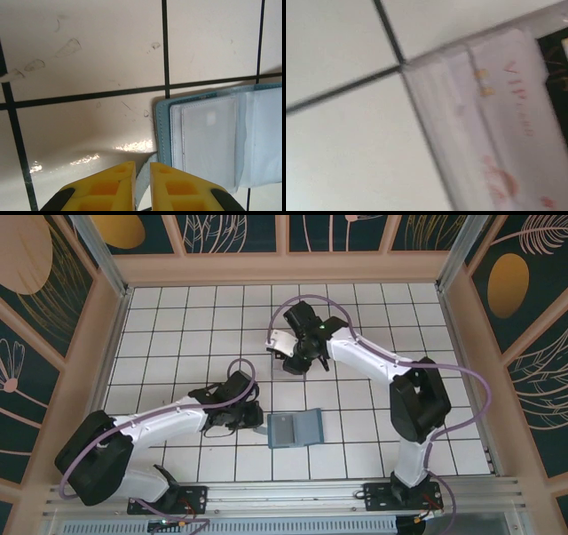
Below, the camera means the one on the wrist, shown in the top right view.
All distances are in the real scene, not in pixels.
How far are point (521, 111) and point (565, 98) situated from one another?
26mm

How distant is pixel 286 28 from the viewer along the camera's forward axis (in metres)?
0.194

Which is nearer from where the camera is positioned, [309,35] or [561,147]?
[561,147]

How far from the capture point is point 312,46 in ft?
0.637

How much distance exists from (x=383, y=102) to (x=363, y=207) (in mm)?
51

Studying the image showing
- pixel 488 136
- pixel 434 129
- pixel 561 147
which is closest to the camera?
pixel 561 147

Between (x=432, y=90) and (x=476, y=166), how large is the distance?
4.2 centimetres

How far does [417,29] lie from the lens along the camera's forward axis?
0.637 ft

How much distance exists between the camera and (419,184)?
0.197 m

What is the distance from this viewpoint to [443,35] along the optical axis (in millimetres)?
194

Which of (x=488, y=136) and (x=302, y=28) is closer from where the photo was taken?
(x=488, y=136)

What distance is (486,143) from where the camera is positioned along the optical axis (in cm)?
17.4

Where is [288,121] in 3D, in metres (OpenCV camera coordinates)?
(-0.064, 0.008, 0.195)

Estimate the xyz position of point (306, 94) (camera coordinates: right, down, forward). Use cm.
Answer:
(-5.5, -0.5, 19.5)

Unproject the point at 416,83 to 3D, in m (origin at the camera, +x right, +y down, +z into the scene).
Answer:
(-0.004, -0.011, 0.192)

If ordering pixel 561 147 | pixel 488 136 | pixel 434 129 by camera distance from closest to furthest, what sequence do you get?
pixel 561 147 → pixel 488 136 → pixel 434 129

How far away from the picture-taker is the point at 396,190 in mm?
197

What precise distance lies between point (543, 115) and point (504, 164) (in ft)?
0.098

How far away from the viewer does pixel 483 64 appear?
0.528 ft

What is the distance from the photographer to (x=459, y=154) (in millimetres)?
194

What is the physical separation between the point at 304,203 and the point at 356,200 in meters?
0.024

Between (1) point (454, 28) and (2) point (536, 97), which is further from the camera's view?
(1) point (454, 28)

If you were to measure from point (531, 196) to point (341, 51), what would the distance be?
10.9 cm
